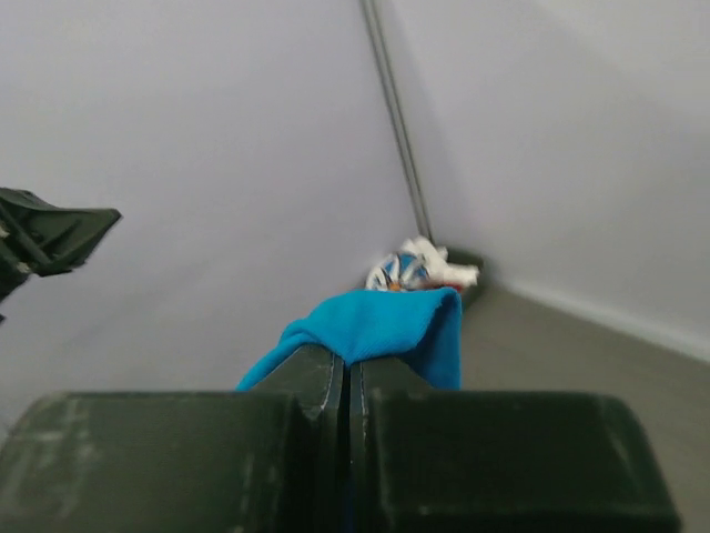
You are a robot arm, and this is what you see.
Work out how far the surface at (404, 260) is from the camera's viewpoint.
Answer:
Maybe 1067 mm.
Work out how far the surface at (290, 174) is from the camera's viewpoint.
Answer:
Maybe 954 mm.
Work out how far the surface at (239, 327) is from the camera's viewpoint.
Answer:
Maybe 980 mm.
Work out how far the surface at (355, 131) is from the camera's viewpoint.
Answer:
Maybe 1022 mm.
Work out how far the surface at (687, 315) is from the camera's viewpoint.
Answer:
Maybe 765 mm.
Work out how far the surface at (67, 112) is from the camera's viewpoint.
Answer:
Maybe 694 mm.
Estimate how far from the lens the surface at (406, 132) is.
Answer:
It's 1088 mm away.
